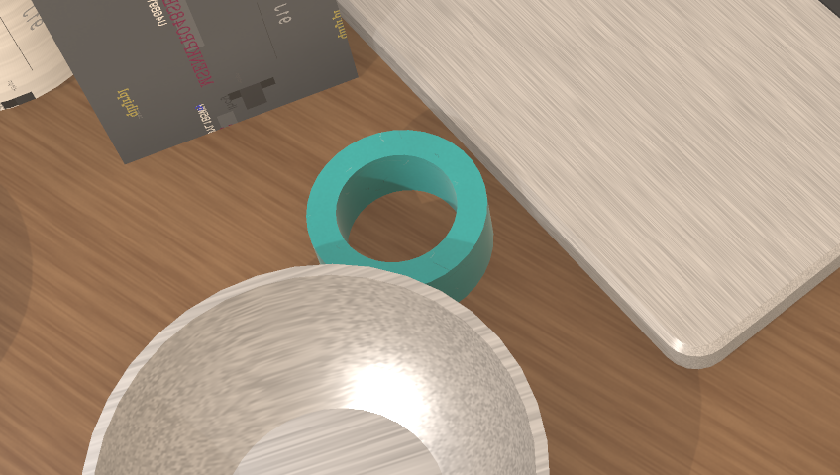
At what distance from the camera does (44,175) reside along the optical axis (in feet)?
1.511

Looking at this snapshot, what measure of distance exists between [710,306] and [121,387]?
0.482 ft

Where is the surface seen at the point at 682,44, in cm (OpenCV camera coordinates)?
(7.2, -5.3, 44.0)

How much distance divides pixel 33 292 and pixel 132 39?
8.0cm

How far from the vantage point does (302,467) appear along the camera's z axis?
40.5 centimetres

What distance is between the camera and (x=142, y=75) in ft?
1.402

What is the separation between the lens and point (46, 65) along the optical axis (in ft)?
1.502

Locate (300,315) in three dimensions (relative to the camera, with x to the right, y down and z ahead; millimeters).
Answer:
(-30, 20, 404)

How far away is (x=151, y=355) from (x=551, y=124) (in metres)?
0.124

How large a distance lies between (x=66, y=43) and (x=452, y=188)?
0.106 meters

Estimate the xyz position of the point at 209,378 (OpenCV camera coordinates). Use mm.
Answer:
(-53, 35, 404)

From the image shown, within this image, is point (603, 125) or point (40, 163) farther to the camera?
point (40, 163)

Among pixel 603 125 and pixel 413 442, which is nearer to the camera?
pixel 413 442

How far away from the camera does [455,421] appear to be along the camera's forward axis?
39.8 centimetres

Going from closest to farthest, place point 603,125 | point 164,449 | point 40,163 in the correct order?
1. point 164,449
2. point 603,125
3. point 40,163

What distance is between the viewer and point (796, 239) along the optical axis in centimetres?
40.8

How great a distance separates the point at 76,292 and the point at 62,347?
0.017m

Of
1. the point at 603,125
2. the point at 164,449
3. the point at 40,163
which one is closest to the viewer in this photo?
the point at 164,449

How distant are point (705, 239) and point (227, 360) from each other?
0.412ft

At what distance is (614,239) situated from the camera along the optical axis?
1.360ft

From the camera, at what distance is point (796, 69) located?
0.431 meters

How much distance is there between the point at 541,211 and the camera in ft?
1.388

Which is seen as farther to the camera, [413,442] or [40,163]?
[40,163]
